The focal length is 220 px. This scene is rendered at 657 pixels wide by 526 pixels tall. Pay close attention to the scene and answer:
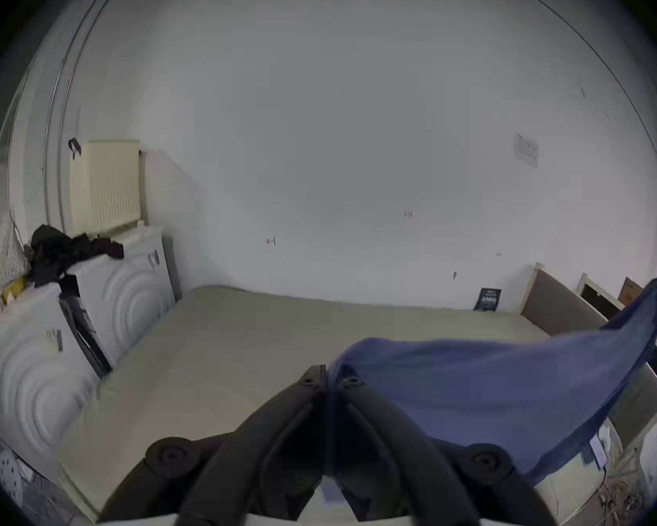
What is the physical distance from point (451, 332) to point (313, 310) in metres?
0.66

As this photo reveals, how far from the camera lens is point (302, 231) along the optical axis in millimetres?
1041

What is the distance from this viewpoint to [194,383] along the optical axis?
1.770 ft

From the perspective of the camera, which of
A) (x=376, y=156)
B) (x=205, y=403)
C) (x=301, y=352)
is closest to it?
(x=205, y=403)

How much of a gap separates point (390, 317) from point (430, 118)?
0.95m

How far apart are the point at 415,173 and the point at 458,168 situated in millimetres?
229

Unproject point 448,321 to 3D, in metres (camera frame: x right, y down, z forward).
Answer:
(0.596, 0.287, 0.972)

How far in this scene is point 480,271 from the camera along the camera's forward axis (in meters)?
1.06

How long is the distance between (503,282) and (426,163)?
0.86 meters

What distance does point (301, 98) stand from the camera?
2.681 feet

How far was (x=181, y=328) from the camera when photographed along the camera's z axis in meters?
0.76

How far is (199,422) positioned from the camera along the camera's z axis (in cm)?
42.5

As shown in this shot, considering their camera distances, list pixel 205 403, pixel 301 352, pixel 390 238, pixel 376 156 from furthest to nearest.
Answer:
pixel 390 238 → pixel 376 156 → pixel 301 352 → pixel 205 403

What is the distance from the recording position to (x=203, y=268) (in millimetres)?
1141

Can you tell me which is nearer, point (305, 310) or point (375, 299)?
point (305, 310)

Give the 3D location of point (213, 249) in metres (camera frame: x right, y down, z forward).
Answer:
(-0.621, -0.079, 1.097)

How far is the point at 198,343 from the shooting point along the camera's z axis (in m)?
0.70

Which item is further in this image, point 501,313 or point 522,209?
point 501,313

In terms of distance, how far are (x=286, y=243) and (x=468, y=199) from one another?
0.93 metres

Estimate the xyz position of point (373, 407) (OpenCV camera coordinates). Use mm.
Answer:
(17, 55, 72)

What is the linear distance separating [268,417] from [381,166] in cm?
101.3

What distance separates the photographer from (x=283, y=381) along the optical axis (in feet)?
1.99

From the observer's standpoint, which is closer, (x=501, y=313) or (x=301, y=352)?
(x=301, y=352)
